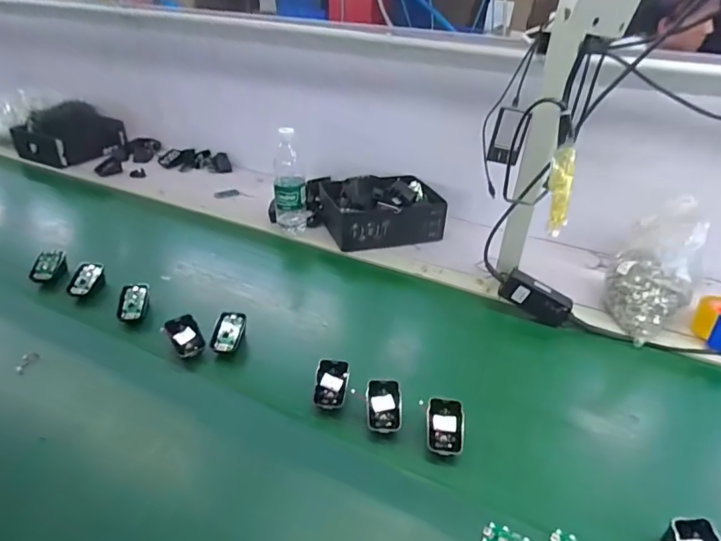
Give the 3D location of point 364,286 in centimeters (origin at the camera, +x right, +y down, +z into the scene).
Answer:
(0.8, 3.7, 102.5)

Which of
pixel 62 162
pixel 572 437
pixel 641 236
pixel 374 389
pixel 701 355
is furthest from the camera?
pixel 62 162

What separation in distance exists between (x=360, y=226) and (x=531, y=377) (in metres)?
0.50

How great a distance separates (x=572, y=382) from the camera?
0.96 meters

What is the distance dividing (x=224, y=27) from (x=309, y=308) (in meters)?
0.75

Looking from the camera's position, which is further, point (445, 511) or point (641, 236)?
point (445, 511)

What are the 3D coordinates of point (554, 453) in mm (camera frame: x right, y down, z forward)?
(408, 386, 950)

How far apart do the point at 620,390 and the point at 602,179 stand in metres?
0.44

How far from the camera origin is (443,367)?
3.440 ft

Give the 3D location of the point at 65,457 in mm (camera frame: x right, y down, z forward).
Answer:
(-486, 309, 744)

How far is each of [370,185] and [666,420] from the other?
2.512 ft

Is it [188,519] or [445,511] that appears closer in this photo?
[188,519]

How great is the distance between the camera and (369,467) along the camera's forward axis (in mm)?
945

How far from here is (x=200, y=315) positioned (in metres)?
0.72

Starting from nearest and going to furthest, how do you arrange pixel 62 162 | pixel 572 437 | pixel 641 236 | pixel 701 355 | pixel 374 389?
pixel 374 389
pixel 701 355
pixel 641 236
pixel 572 437
pixel 62 162

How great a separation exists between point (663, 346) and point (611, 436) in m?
0.28

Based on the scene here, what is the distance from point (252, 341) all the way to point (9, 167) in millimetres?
1190

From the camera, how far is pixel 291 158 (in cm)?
91.3

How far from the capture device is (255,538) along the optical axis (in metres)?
0.82

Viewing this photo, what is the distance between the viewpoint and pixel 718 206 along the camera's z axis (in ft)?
4.65

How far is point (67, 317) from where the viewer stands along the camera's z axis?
87.7 centimetres

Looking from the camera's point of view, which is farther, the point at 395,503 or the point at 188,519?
the point at 395,503

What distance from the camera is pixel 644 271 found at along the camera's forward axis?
0.76 meters
